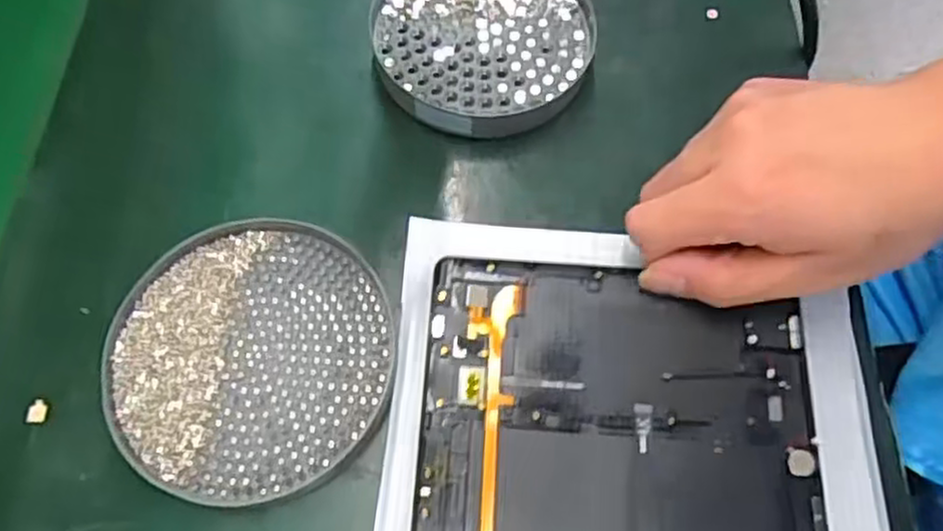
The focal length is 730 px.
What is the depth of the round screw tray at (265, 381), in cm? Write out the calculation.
Edges: (100, 364), (393, 364)
Physical size ≈ 12.2 cm
Apparent size = 393 − 100 = 293 px
Distance = focal length × physical size ÷ apparent size = 730 × 12.2 ÷ 293 = 30.4 cm
